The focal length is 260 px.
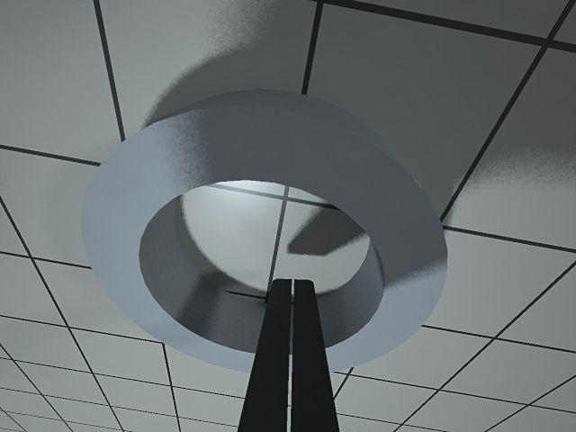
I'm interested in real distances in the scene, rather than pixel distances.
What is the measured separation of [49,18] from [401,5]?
8.8 centimetres

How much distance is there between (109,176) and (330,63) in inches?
2.47

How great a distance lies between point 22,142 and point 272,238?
0.091 meters

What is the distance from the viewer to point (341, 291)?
0.111 m

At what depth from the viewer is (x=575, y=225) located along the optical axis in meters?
0.088

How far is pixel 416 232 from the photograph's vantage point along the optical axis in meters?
0.066

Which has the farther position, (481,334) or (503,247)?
(481,334)

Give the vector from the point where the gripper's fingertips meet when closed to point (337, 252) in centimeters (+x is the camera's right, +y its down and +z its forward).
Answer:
(1.7, -1.0, 0.6)

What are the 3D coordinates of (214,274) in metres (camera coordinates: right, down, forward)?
(-0.032, 0.026, 0.116)

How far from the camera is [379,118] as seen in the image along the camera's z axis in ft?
0.244

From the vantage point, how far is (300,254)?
0.105 metres

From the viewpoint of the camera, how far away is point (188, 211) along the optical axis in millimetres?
98

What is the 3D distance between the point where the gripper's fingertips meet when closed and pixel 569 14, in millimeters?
100

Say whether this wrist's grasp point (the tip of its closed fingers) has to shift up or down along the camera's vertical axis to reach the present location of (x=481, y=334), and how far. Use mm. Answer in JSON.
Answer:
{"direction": "down", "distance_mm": 31}

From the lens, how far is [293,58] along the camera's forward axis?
0.068m

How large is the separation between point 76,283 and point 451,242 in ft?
0.549

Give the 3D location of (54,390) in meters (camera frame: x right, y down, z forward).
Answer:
(-0.181, 0.135, 0.202)

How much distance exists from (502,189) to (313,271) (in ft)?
0.232

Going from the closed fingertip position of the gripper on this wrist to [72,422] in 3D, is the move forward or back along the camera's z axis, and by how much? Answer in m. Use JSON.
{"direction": "forward", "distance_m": 0.144}

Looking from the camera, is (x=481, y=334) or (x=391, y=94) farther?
(x=481, y=334)

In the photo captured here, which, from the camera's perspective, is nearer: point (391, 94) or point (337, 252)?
point (391, 94)

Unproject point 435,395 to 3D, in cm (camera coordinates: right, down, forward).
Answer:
(8.9, 10.9, 15.8)

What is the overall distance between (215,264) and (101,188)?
0.056 meters

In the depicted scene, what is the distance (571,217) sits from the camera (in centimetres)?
8.6

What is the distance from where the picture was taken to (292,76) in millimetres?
70

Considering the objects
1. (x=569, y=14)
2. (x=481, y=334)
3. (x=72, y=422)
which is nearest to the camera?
(x=569, y=14)

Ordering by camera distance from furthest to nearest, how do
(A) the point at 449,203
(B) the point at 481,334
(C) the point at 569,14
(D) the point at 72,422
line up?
(D) the point at 72,422, (B) the point at 481,334, (A) the point at 449,203, (C) the point at 569,14
